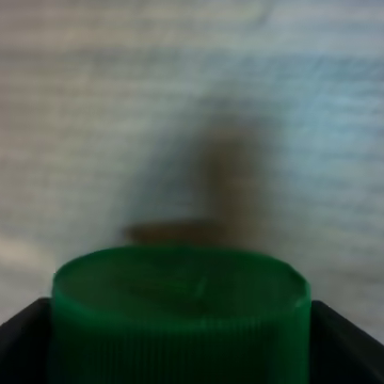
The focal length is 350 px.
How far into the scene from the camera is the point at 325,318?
0.081m

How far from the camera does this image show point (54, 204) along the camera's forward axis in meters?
0.131

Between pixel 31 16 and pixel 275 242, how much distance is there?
0.396 ft

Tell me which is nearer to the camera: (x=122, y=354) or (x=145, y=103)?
(x=122, y=354)

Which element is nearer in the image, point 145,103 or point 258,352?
point 258,352

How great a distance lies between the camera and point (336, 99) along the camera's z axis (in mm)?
115

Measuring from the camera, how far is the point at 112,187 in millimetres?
127

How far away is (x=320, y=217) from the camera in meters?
0.119

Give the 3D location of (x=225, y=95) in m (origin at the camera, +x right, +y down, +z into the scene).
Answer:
(0.012, -0.033, 0.119)

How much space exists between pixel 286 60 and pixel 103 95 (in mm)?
65

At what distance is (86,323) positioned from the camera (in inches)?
2.89

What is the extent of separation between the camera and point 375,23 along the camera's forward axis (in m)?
0.111

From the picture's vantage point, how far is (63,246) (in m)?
0.132

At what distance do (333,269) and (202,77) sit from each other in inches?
3.17

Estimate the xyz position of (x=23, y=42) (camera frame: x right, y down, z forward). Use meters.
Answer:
(-0.063, -0.055, 0.127)

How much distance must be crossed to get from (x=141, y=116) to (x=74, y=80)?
0.094 feet
